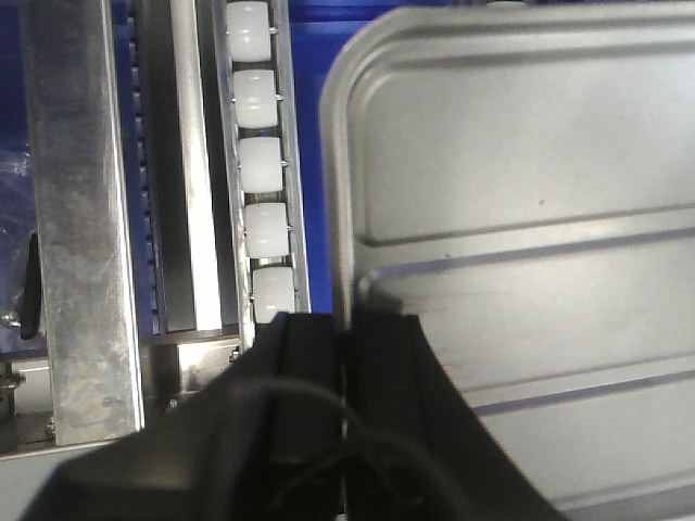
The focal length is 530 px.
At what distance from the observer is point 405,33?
105 mm

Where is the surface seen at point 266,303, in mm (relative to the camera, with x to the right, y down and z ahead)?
(-36, 35, 283)

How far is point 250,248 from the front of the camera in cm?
28.5

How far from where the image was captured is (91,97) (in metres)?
0.27

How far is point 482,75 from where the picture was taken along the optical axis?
0.11 metres

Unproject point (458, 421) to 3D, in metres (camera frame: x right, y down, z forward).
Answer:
(0.018, 0.027, 0.078)

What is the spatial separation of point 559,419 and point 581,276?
0.04 metres

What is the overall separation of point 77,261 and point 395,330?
214 millimetres

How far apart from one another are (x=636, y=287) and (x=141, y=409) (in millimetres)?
226

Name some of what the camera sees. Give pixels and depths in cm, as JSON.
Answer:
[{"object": "tray", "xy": [520, 195], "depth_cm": 13.2}, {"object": "steel frame post", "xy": [75, 216], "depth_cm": 26.6}]

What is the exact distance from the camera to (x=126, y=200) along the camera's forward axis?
0.893 ft

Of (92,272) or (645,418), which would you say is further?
(92,272)

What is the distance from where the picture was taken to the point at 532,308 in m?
0.14

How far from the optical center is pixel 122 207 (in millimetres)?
271

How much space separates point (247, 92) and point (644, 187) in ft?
0.68

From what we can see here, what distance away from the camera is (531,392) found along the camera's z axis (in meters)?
0.14

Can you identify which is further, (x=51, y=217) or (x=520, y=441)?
(x=51, y=217)

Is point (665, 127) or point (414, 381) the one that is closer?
point (414, 381)
